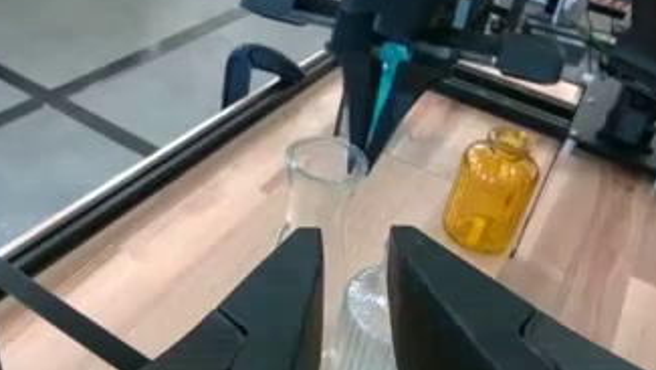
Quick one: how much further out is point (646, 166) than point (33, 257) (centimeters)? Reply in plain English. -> 27.2 cm more distance.
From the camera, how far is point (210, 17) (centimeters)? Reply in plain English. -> About 305.4 cm.
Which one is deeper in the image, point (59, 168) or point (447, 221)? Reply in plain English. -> It's point (59, 168).
